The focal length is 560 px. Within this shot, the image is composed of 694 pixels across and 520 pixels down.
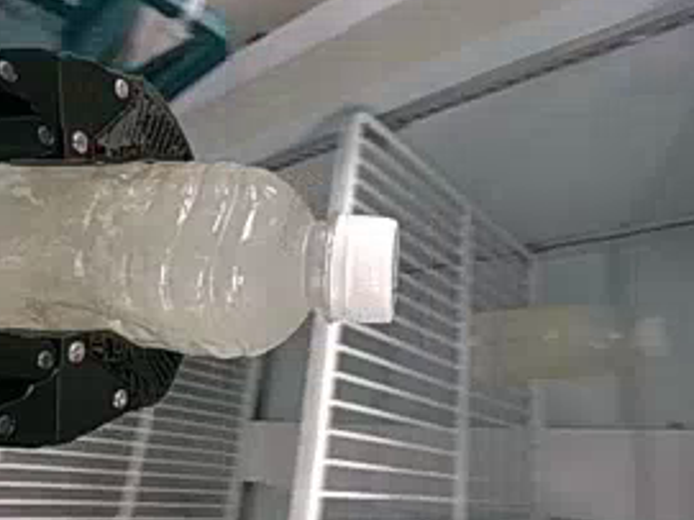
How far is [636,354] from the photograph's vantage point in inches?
15.76

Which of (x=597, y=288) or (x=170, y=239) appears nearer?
(x=170, y=239)

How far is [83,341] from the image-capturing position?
0.139 metres

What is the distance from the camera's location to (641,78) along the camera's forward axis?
351mm

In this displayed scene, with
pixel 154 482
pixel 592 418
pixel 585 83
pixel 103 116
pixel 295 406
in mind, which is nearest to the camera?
pixel 103 116

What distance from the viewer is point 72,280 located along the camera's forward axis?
0.476 ft

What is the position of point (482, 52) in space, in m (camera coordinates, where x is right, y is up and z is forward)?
(0.086, 0.132, 0.347)

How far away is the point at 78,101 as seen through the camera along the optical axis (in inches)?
5.37

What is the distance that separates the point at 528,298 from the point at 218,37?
0.490 m

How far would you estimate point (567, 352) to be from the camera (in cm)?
41.7

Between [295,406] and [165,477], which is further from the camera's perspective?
[295,406]

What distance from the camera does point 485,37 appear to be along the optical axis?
33.5 cm

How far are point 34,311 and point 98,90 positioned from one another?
6.0 centimetres

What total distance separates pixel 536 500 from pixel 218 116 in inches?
18.35

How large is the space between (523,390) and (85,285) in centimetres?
52.7

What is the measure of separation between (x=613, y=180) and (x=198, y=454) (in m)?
0.637

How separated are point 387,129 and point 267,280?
0.983 feet

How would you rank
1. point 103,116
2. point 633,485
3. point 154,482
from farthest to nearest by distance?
point 154,482 > point 633,485 > point 103,116

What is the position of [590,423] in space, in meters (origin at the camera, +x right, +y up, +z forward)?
(0.246, -0.166, 0.556)

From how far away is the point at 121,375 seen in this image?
0.499 ft

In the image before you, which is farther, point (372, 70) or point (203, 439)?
point (203, 439)

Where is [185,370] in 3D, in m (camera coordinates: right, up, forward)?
(-0.226, -0.154, 0.792)

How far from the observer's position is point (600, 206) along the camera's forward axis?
515mm
